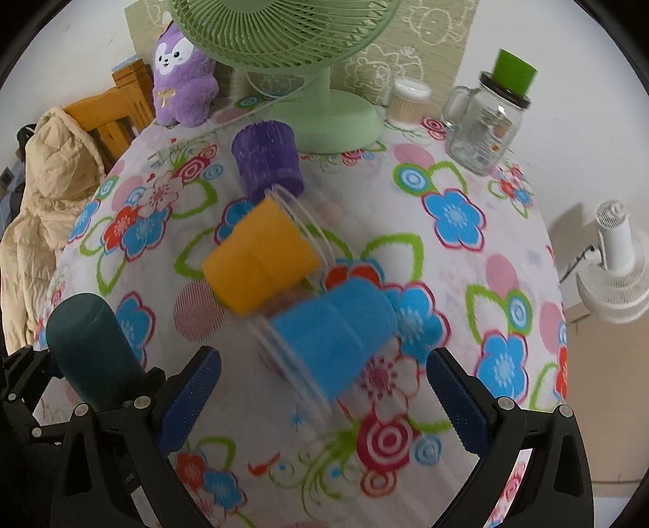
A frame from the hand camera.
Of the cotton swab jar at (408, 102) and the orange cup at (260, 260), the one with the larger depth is the cotton swab jar.
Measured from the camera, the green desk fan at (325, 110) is 29cm away.
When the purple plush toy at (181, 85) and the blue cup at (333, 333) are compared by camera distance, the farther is the purple plush toy.
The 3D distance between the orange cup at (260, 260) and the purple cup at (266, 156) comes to 11cm.
